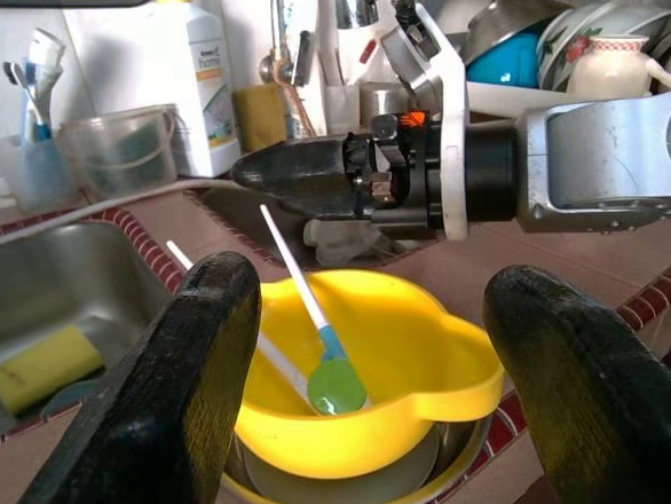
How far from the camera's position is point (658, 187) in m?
0.180

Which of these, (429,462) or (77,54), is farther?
(77,54)

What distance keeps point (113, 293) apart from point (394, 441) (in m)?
0.478

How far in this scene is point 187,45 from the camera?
1.725 ft

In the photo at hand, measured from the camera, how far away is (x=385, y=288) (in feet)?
0.825

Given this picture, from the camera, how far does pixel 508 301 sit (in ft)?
0.313

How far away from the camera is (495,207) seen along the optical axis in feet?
0.726

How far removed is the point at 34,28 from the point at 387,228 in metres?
0.524

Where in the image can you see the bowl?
(371, 395)

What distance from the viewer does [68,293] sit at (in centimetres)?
55.2

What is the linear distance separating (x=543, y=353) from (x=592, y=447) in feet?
0.058

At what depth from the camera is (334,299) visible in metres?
0.262

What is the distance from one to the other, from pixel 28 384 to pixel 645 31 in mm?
860

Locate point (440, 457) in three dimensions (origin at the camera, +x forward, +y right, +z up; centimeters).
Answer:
(20.9, 4.8, -9.3)

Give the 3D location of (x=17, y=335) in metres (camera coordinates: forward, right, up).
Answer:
(0.536, -0.369, -0.096)

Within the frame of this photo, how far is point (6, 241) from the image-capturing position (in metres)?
0.492

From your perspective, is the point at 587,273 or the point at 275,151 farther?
the point at 587,273

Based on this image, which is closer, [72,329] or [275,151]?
[275,151]
